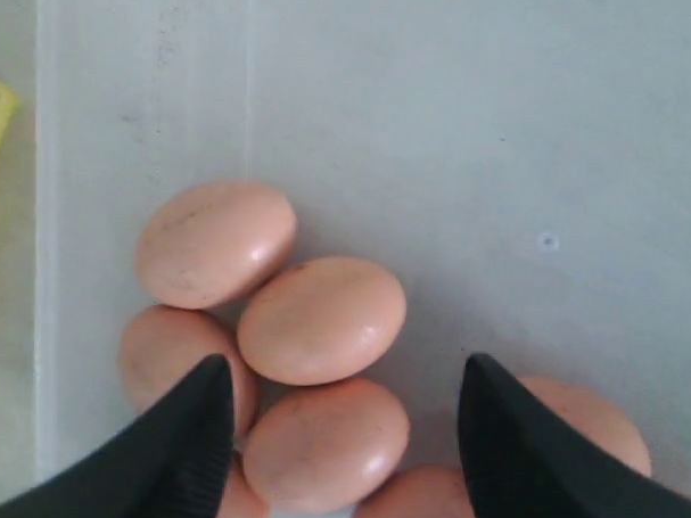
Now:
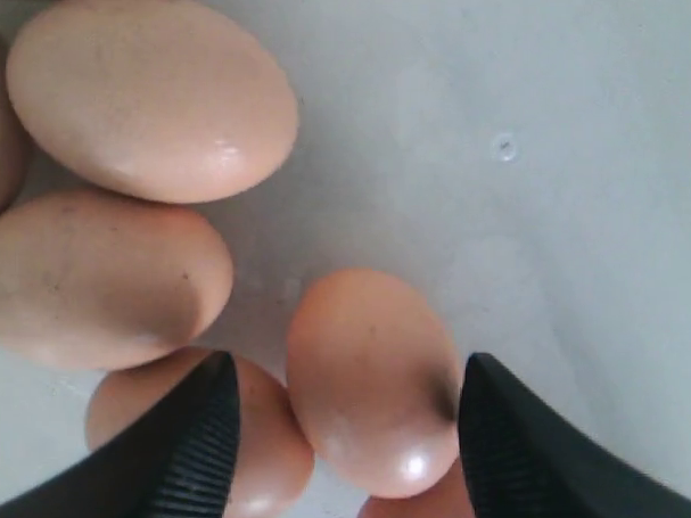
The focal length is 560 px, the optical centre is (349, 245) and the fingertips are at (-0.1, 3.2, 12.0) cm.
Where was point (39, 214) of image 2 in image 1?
[279, 416]
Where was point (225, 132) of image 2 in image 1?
[364, 321]
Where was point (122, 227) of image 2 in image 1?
[330, 406]
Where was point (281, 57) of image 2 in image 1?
[376, 258]
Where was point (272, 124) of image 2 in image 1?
[388, 300]
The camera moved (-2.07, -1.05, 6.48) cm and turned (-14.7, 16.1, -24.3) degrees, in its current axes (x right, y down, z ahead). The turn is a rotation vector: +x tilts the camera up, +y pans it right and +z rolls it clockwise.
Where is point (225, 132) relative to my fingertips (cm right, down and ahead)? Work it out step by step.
Match in image 1: (364, 321)
Lens distortion: small
With the camera's turn undone = (364, 321) rotated by (14.7, -16.1, 24.3) degrees = (204, 145)
Shift in x = 204 - 225 = -21 px
Pixels from centre = 204 - 349 = -145 px
Depth = (focal length * move right - pixels from centre * move ahead) / shift = (560 * (-2.07) - (-145) * 6.48) / (-21) = (-1159.2 - (-939.6)) / (-21) = -219.6 / (-21) = 10.5 cm
Right of the camera = (x - centre x) * depth / focal length = (225 - 349) * 10.5 / 560 = -2.3 cm
Down from the camera = (y - centre y) * depth / focal length = (132 - 245) * 10.5 / 560 = -2.1 cm
From the fingertips = (right, down, depth) - fingertips = (-2.3, -2.1, 10.5) - (-0.1, 3.2, 12.0) = (-2.2, -5.3, -1.5) cm
Would closing now pinch that exact spot? no
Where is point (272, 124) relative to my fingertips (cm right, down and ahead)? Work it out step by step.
Match in image 1: (388, 300)
Lens distortion: small
With the camera's turn undone = (388, 300) rotated by (14.7, -16.1, 24.3) degrees = (236, 136)
Shift in x = 236 - 272 = -36 px
Pixels from centre = 236 - 349 = -113 px
Depth = (focal length * move right - pixels from centre * move ahead) / shift = (560 * (-2.07) - (-113) * 6.48) / (-36) = (-1159.2 - (-732.24)) / (-36) = -426.96 / (-36) = 11.9 cm
Right of the camera = (x - centre x) * depth / focal length = (272 - 349) * 11.9 / 560 = -1.6 cm
Down from the camera = (y - centre y) * depth / focal length = (124 - 245) * 11.9 / 560 = -2.6 cm
From the fingertips = (right, down, depth) - fingertips = (-1.6, -2.6, 11.9) - (-0.1, 3.2, 12.0) = (-1.5, -5.8, -0.1) cm
Would closing now pinch that exact spot? no
